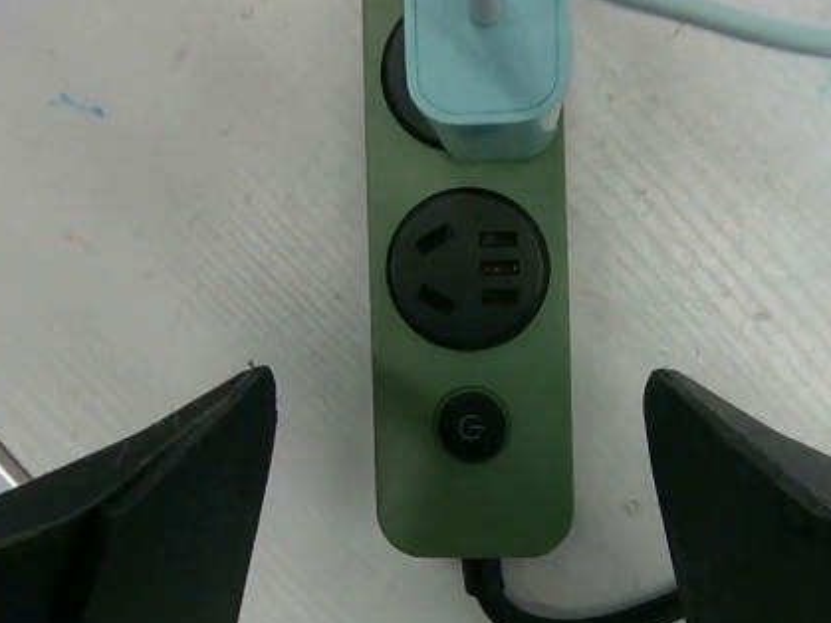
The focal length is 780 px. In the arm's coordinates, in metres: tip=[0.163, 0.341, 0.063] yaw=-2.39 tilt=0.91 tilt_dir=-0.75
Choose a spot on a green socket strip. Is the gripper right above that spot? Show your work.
Green socket strip: pixel (500, 502)
Spot straight below the gripper: (469, 380)
Gap right in the image ≈ 0.007 m
Gap up in the image ≈ -0.027 m
Image right, in the arm's axes = (cos(yaw), sin(yaw)) = (cos(-2.39), sin(-2.39)) = (-0.731, -0.683)
Image up, in the arm's axes = (-sin(yaw), cos(yaw)) = (0.683, -0.731)
Move = gap right · image right + gap up · image up = 0.007 · (-0.731, -0.683) + (-0.027) · (0.683, -0.731) = (-0.024, 0.015) m
New position = tip + move = (0.163, 0.341) + (-0.024, 0.015) = (0.139, 0.356) m
Distance to move = √((-0.024)² + 0.015²) = 0.028 m
Lined up (within 0.02 m)? 0.028 ≥ 0.02, so no
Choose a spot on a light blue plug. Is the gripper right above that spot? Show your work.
Light blue plug: pixel (486, 84)
Spot straight below the gripper: (469, 380)
Gap right in the image ≈ 0.007 m
Gap up in the image ≈ 0.053 m
Image right, in the arm's axes = (cos(yaw), sin(yaw)) = (cos(-2.39), sin(-2.39)) = (-0.731, -0.683)
Image up, in the arm's axes = (-sin(yaw), cos(yaw)) = (0.683, -0.731)
Move = gap right · image right + gap up · image up = 0.007 · (-0.731, -0.683) + 0.053 · (0.683, -0.731) = (0.031, -0.044) m
New position = tip + move = (0.163, 0.341) + (0.031, -0.044) = (0.194, 0.297) m
Distance to move = √(0.031² + (-0.044)²) = 0.054 m
Lined up (within 0.02 m)? 0.054 ≥ 0.02, so no
